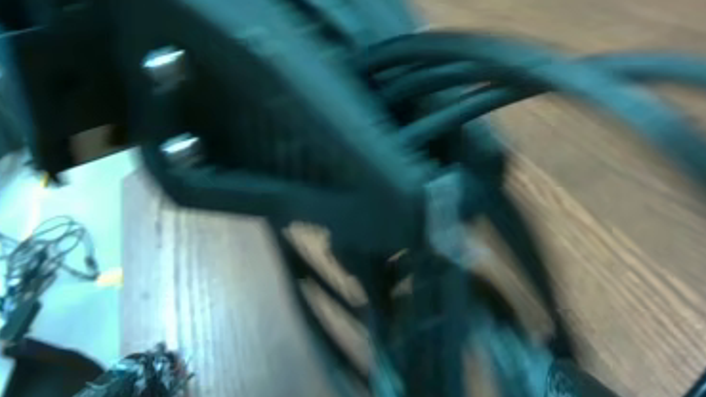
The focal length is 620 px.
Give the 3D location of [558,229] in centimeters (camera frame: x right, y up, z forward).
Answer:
(15.9, -2.4, 48.0)

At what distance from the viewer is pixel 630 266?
1.407ft

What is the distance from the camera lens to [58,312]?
7.888 ft

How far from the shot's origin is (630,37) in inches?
23.77

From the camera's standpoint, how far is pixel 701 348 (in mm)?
369

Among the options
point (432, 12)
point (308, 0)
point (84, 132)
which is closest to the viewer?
point (308, 0)

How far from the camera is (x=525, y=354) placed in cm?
9.9

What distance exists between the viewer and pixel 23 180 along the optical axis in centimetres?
355.9

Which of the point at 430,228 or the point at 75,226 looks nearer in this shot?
the point at 430,228

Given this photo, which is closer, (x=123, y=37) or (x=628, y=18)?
(x=123, y=37)

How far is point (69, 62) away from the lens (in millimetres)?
131

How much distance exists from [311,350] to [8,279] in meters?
2.664

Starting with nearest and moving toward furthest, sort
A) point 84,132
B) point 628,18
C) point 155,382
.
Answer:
point 155,382 → point 84,132 → point 628,18

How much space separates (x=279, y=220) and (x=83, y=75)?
55 mm

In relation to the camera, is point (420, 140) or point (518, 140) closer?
point (420, 140)

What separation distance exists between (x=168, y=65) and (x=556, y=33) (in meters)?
0.625

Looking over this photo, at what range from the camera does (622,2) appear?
25.72 inches

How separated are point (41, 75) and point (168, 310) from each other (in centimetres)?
53.5

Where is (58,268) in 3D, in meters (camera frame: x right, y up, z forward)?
(-1.226, -0.287, 2.611)

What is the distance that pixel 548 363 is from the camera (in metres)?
0.097

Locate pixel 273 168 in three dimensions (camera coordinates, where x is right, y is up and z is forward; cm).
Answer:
(-1.6, 0.6, 12.6)

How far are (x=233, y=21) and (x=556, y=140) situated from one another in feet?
1.600
